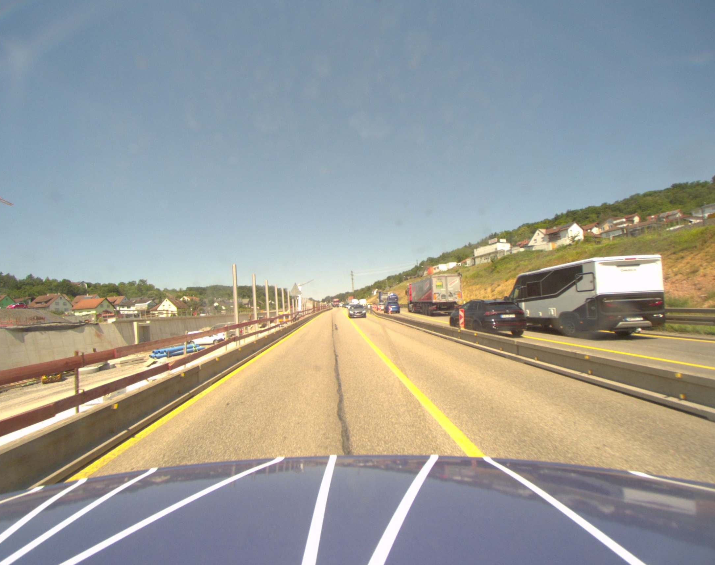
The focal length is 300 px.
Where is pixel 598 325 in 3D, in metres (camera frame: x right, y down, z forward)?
(7.65, 1.43, 10.18)

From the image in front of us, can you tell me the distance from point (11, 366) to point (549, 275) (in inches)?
1508

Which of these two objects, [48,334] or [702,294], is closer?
[702,294]

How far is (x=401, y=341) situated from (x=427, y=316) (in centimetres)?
1692

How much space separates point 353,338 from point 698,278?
1746cm

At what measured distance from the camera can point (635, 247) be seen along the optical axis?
76.8 ft

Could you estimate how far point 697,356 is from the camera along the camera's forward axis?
8.02 metres

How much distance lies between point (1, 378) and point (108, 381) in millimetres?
11895

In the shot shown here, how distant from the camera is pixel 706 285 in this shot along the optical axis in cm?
1582

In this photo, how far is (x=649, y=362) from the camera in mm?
7632

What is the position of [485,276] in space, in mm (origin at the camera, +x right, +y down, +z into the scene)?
(19904, -794, 49510)

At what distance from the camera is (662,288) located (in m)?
9.75

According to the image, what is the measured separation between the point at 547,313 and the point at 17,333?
1535 inches

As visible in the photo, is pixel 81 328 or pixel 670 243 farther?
pixel 81 328

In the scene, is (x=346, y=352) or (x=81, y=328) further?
(x=81, y=328)

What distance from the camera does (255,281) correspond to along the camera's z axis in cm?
2430

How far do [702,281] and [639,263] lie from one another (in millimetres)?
10617

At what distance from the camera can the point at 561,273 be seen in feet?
38.6

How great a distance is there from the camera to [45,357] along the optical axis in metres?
25.2

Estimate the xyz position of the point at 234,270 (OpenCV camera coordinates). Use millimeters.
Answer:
(-8296, -784, 19426)

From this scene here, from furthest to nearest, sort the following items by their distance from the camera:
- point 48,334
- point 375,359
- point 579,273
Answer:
point 48,334 → point 579,273 → point 375,359

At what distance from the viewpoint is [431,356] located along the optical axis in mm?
8947

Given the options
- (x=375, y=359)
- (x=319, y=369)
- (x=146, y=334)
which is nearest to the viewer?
(x=319, y=369)
